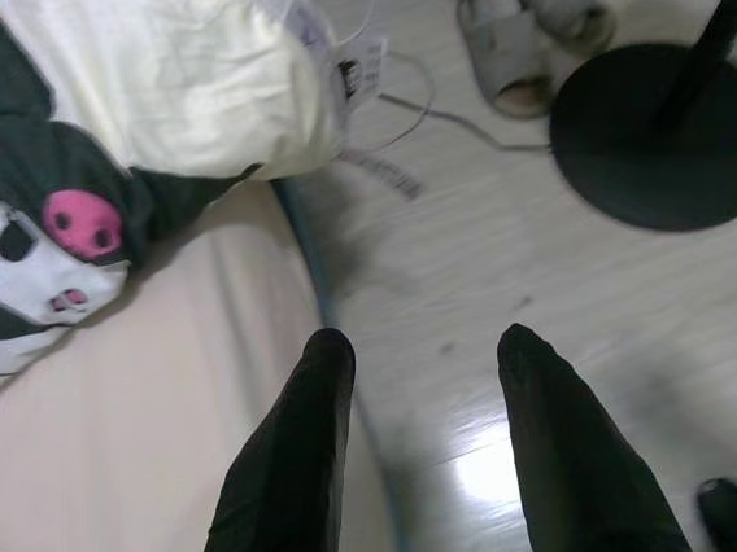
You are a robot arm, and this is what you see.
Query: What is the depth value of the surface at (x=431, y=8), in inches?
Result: 36.4 in
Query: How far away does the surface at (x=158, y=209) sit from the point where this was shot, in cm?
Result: 31.7 cm
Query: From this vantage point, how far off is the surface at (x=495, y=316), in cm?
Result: 72.6 cm
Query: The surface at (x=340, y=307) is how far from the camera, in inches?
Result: 30.8 in
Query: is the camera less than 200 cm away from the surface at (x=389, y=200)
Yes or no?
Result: Yes
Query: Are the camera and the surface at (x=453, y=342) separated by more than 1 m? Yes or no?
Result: No
